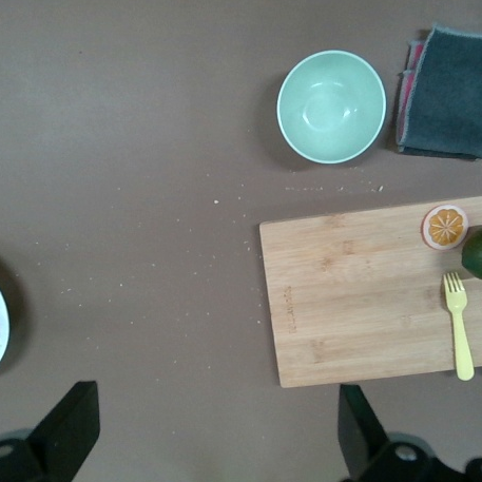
Taken left-right from the claw, the blue bowl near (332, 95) is located 11 centimetres right.
Centering the tool tip on the cutting board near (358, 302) calls for a sideways translation of 16 centimetres right.
Looking down the gripper's axis, the fingertips are behind the cutting board by 37 centimetres.
In the gripper's forward direction, the gap from the tips to the blue bowl measures 34 centimetres.
